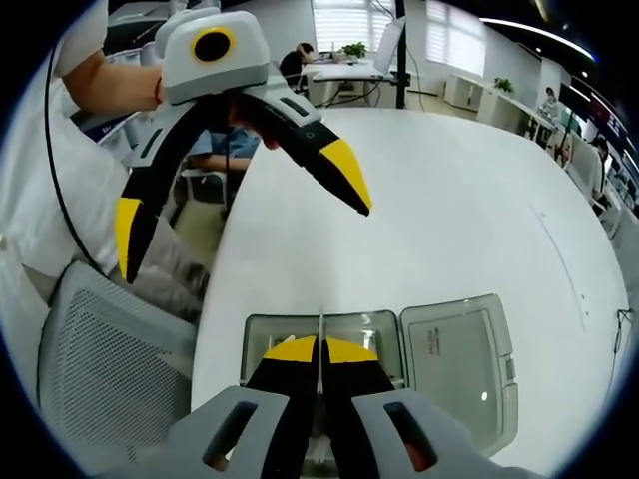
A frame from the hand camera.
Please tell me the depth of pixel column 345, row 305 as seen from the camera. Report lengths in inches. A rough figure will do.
Around 8 inches.

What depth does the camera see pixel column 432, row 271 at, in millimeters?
Around 212 millimeters.

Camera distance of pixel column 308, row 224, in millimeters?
Around 270 millimeters.

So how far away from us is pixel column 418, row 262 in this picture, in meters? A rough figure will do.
Around 0.22 meters.

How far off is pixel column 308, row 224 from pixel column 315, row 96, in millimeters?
Around 2596 millimeters.

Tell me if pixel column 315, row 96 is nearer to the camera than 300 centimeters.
Yes.

